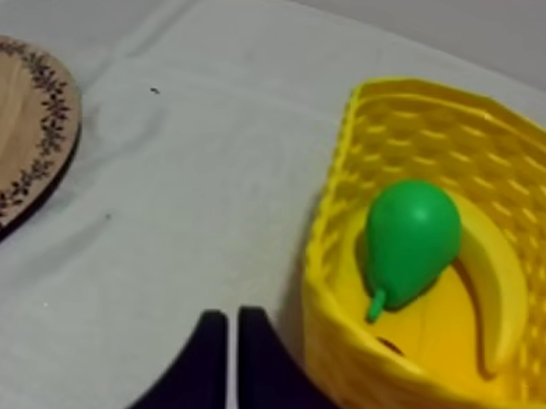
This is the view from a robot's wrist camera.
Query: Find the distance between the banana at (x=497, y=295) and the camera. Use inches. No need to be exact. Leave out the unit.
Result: 13
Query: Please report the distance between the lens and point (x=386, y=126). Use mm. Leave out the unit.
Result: 345
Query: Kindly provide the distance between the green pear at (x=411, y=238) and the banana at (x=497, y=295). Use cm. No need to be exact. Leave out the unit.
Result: 7
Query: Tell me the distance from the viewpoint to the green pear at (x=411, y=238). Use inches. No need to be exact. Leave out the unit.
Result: 12
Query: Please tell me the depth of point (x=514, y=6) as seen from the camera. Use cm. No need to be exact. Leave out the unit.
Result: 56
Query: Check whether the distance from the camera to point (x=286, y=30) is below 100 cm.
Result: Yes.
